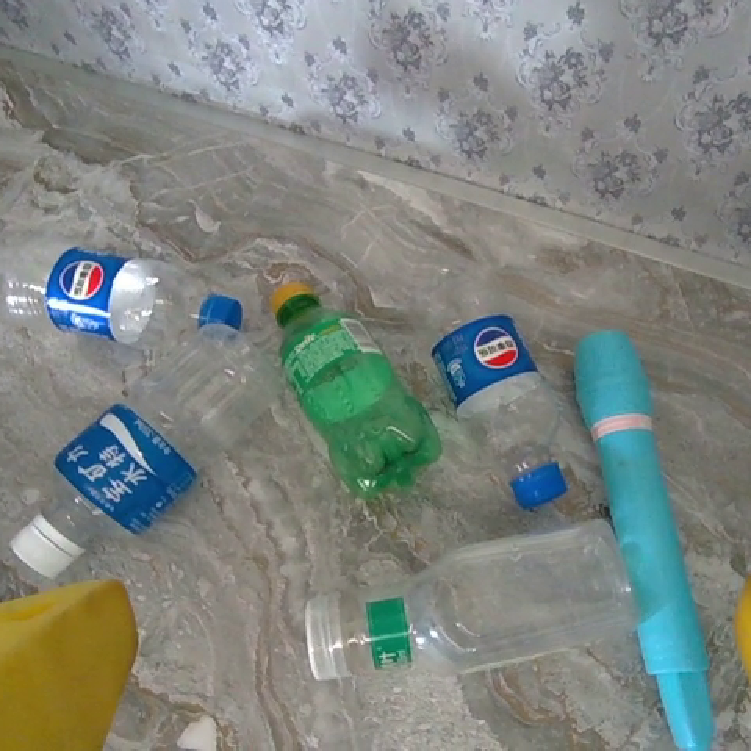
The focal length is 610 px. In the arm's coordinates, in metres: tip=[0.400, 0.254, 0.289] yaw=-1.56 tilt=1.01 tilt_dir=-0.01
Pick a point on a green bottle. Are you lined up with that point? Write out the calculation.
Green bottle: at (382, 437)
Going straight down, the gripper lands at: (427, 719)
Gap right in the picture ≈ -0.023 m
Gap up in the picture ≈ 0.130 m
Picture right, in the arm's axes = (cos(yaw), sin(yaw)) = (cos(-1.56), sin(-1.56)) = (0.011, -1.000)
Picture up, in the arm's axes = (-sin(yaw), cos(yaw)) = (1.000, 0.011)
Move = gap right × picture right + gap up × picture up = -0.023 × (0.011, -1.000) + 0.130 × (1.000, 0.011) = (0.130, 0.024) m
New position = tip + move = (0.400, 0.254) + (0.130, 0.024) = (0.530, 0.278) m
Distance to move = √(0.130² + 0.024²) = 0.132 m
Lined up (within 0.02 m)? 0.132 ≥ 0.02, so no
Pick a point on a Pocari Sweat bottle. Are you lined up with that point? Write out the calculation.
Pocari Sweat bottle: at (141, 454)
Going straight down, the gripper lands at: (427, 719)
Gap right in the picture ≈ -0.150 m
Gap up in the picture ≈ 0.121 m
Picture right, in the arm's axes = (cos(yaw), sin(yaw)) = (cos(-1.56), sin(-1.56)) = (0.011, -1.000)
Picture up, in the arm's axes = (-sin(yaw), cos(yaw)) = (1.000, 0.011)
Move = gap right × picture right + gap up × picture up = -0.150 × (0.011, -1.000) + 0.121 × (1.000, 0.011) = (0.119, 0.151) m
New position = tip + move = (0.400, 0.254) + (0.119, 0.151) = (0.519, 0.405) m
Distance to move = √(0.119² + 0.151²) = 0.192 m
Lined up (within 0.02 m)? 0.192 ≥ 0.02, so no
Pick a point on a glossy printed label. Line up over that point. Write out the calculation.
Glossy printed label: at (79, 285)
Going straight down, the gripper lands at: (427, 719)
Gap right in the picture ≈ -0.216 m
Gap up in the picture ≈ 0.236 m
Picture right, in the arm's axes = (cos(yaw), sin(yaw)) = (cos(-1.56), sin(-1.56)) = (0.011, -1.000)
Picture up, in the arm's axes = (-sin(yaw), cos(yaw)) = (1.000, 0.011)
Move = gap right × picture right + gap up × picture up = -0.216 × (0.011, -1.000) + 0.236 × (1.000, 0.011) = (0.234, 0.219) m
New position = tip + move = (0.400, 0.254) + (0.234, 0.219) = (0.634, 0.473) m
Distance to move = √(0.234² + 0.219²) = 0.320 m
Lined up to begin with (within 0.02 m)? 0.320 ≥ 0.02, so no
